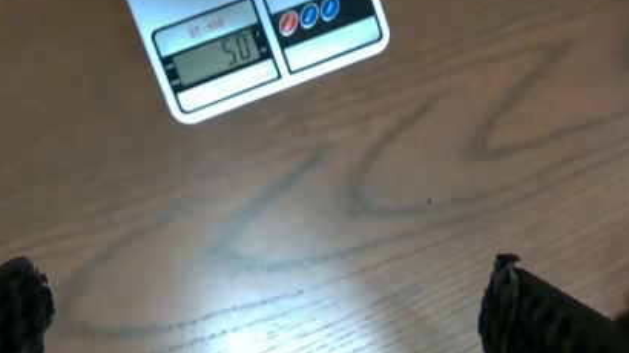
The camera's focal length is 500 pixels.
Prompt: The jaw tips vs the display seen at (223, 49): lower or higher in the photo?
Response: lower

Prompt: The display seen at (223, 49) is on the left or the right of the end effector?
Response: left

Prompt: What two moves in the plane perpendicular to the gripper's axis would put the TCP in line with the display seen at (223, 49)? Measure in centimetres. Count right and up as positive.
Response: (-2.9, -2.7)

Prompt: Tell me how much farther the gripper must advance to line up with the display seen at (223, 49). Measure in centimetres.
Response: 23.0

